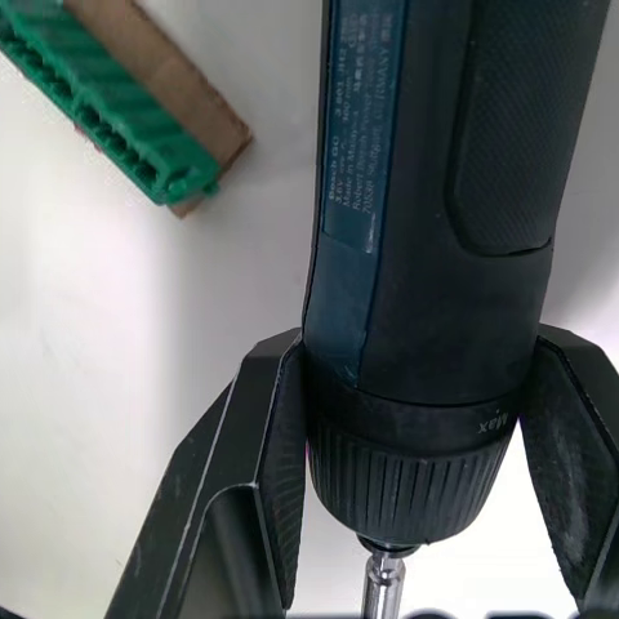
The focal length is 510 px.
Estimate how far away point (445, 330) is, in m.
0.069
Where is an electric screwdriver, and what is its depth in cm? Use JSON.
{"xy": [454, 97], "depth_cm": 5.7}
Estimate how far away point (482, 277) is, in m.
0.066
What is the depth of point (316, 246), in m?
0.076
